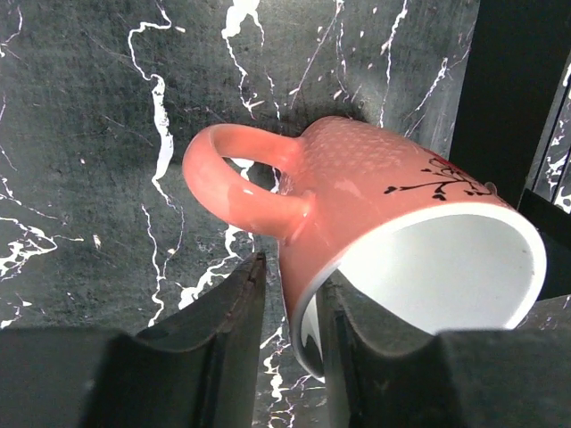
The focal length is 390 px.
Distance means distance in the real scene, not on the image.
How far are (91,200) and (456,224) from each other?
0.162 metres

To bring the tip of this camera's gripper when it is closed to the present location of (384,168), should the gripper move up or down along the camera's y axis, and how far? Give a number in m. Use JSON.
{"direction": "up", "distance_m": 0.032}

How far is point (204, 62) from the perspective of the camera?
0.536ft

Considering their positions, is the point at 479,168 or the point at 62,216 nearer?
the point at 479,168

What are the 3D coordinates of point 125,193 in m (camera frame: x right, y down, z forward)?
(-0.077, -0.010, 0.187)

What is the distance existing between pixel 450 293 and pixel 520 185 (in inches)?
1.97

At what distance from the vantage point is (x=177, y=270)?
21.9 centimetres

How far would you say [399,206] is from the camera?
0.097 meters

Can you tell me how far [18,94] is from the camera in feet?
0.509

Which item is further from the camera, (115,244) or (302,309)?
(115,244)

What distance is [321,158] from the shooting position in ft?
0.444

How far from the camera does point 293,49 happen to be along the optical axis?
16.8 centimetres

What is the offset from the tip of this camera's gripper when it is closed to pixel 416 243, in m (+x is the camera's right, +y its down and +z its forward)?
(0.053, -0.007, 0.011)

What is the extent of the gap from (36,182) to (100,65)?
0.205ft

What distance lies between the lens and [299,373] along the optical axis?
11.62 inches

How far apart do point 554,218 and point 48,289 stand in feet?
0.784

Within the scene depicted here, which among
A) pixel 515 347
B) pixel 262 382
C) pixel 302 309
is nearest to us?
pixel 515 347

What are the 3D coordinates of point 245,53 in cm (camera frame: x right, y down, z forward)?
(-1.7, -6.8, 16.5)

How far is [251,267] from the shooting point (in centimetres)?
12.4

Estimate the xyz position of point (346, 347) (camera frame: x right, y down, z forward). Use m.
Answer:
(0.011, 0.025, 0.071)

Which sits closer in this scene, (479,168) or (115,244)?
(479,168)

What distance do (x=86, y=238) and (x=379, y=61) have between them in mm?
167

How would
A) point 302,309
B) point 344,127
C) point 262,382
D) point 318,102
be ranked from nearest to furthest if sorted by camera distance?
1. point 302,309
2. point 344,127
3. point 318,102
4. point 262,382

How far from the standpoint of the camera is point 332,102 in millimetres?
184

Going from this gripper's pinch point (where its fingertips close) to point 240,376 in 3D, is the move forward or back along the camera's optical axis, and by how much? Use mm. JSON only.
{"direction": "back", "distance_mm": 60}

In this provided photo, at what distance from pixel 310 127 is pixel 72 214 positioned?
12.1cm

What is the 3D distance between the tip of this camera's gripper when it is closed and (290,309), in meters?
0.039
